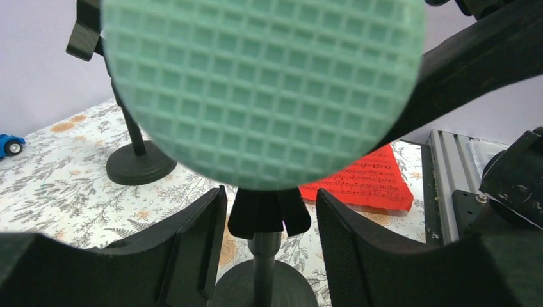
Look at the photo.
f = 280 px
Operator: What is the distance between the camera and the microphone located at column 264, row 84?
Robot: 48 millimetres
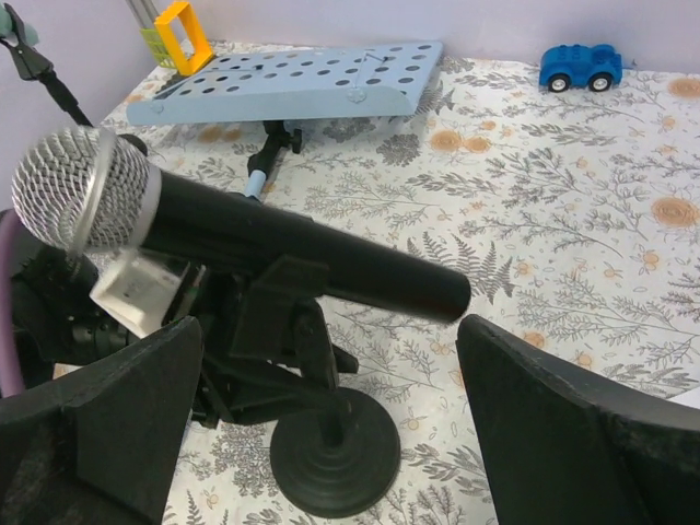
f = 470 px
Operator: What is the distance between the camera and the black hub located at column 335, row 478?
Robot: 379 millimetres
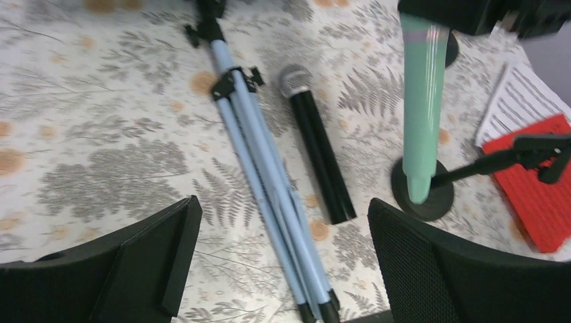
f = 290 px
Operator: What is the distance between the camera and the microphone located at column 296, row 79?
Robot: 396 millimetres
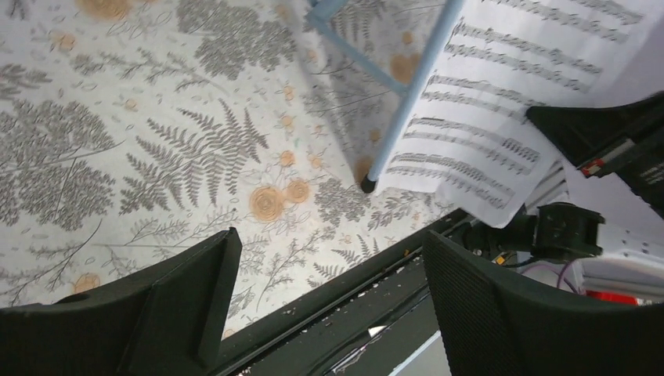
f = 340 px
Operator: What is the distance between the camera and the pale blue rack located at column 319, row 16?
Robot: 361 millimetres
